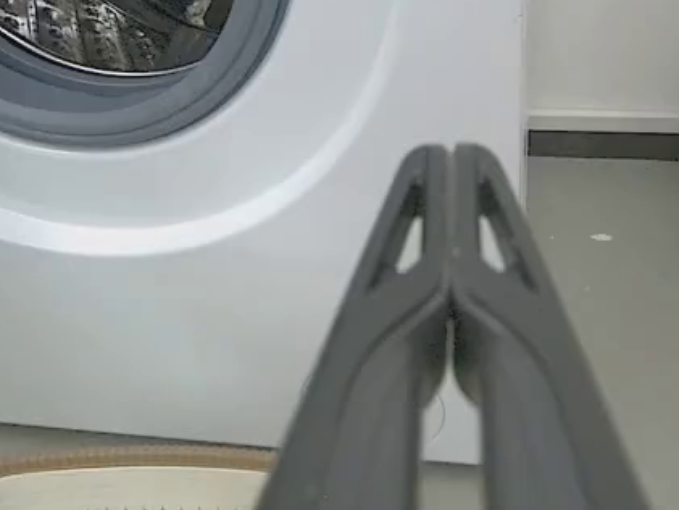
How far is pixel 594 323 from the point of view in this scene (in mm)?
815

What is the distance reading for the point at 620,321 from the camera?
2.659ft

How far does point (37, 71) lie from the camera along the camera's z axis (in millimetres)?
612

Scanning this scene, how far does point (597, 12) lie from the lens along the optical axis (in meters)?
0.898

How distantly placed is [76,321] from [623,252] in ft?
1.899

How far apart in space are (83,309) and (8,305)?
6.5cm

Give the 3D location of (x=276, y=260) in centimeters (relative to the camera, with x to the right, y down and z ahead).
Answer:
(-4.3, 0.2, 57.2)

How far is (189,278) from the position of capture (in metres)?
0.601

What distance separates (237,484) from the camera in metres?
0.562

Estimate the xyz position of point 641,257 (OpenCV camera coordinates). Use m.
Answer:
(0.342, 0.004, 0.880)

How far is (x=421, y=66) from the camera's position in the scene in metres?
0.449

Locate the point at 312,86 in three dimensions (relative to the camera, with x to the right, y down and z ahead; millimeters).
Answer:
(-17, -106, 496)

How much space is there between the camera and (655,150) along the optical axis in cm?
99.2

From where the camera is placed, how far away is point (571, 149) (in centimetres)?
102.1
